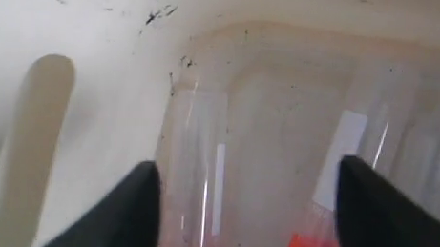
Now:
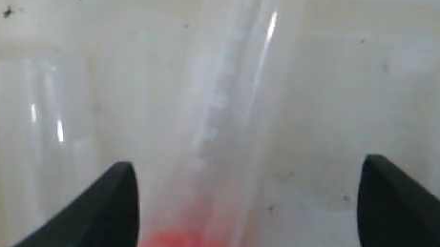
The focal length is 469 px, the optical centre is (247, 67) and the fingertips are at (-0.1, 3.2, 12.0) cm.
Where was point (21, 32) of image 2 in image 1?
[193, 77]
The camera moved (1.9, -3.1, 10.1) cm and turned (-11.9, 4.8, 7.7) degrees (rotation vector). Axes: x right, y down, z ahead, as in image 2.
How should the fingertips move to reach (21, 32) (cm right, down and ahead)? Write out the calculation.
Match in image 1: (193, 77)
Lens distortion: small
Corrected for the turn = (193, 77) rotated by (11.9, -4.8, -7.7) degrees = (147, -12)
Parallax in x = 147 − 21 = 126 px
Pixels from centre = 147 − 247 = -100 px
Depth = (focal length × move right − pixels from centre × move ahead) ÷ parallax = (469 × 1.9 − (-100) × 10.1) ÷ 126 = (891.1 − (-1010)) ÷ 126 = 1901.1 ÷ 126 = 15.1 cm
Right of the camera = (x − centre x) × depth ÷ focal length = (21 − 247) × 15.1 ÷ 469 = -7.3 cm
Down from the camera = (y − centre y) × depth ÷ focal length = (32 − 67) × 15.1 ÷ 469 = -1.1 cm
Offset = (right, down, depth) − fingertips = (-7.3, -1.1, 15.1) − (-0.1, 3.2, 12.0) = (-7.2, -4.3, 3.1) cm
Between the fingers? no
